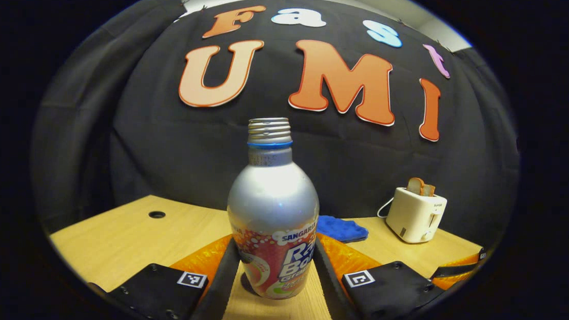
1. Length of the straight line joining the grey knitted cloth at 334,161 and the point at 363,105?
I don't see the grey knitted cloth anywhere in the frame.
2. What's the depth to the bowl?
I can't spot any bowl.
3. Find the depth of the point at 350,226.
404 mm
4. How much distance lies between the point at 170,117 and the point at 384,234, point to point?
815 mm
